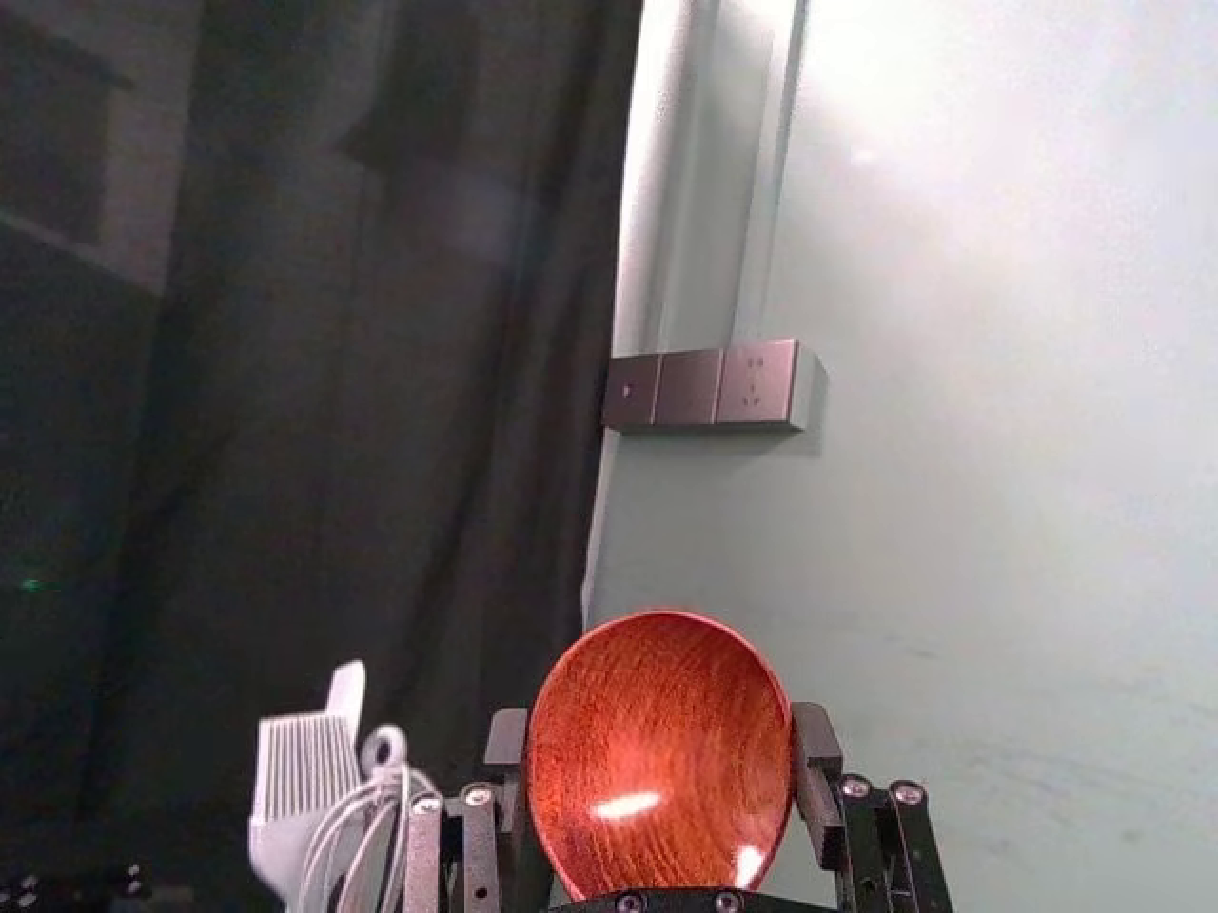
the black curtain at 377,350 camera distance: 80.9 centimeters
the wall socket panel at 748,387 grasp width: 8.4 centimeters
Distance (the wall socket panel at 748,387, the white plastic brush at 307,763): 58.6 centimeters
